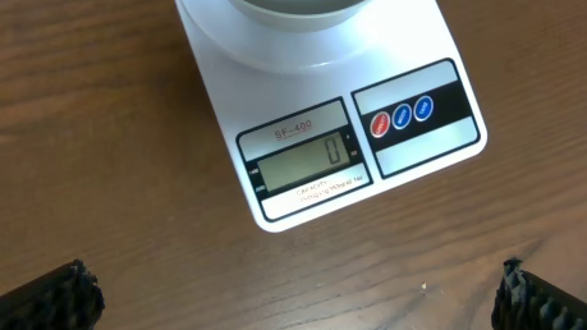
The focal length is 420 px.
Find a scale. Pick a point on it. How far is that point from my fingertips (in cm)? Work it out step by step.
Where the fingertips would meet: pixel (295, 294), depth ≈ 9.5 cm
Scale: pixel (345, 108), depth ≈ 24.7 cm
Ahead = object depth − fingertip depth = 24.7 − 9.5 = 15.2 cm
Right of the fingertips ≈ 2.8 cm
Down from the fingertips ≈ -5.7 cm
Straight-line distance = √(ahead² + right² + down²) = √(15.2² + 2.8² + (-5.7)²) = 16.5 cm
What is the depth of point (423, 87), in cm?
25.1
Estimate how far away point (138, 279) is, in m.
0.247
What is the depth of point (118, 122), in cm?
26.0
